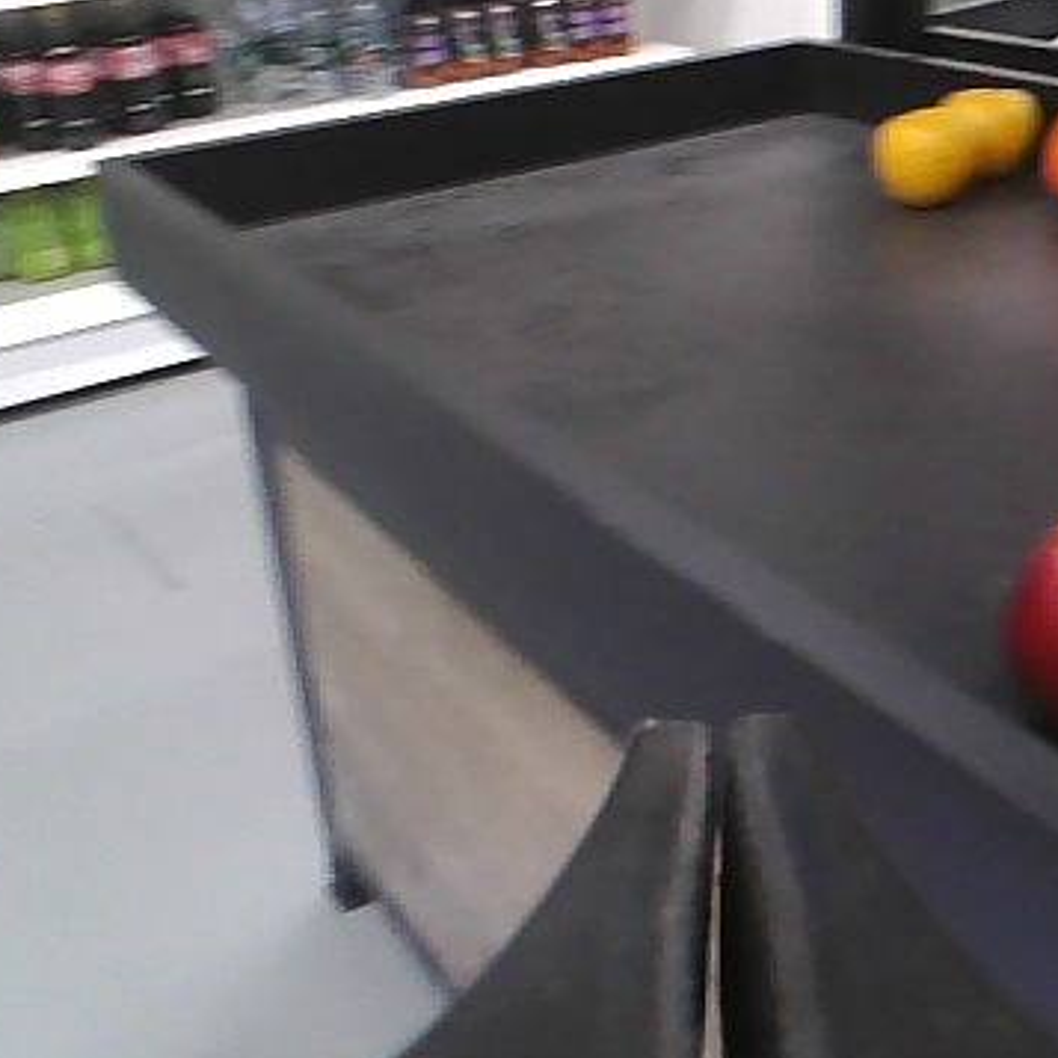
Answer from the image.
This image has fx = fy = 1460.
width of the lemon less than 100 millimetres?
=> yes
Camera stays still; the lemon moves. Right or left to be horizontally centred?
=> left
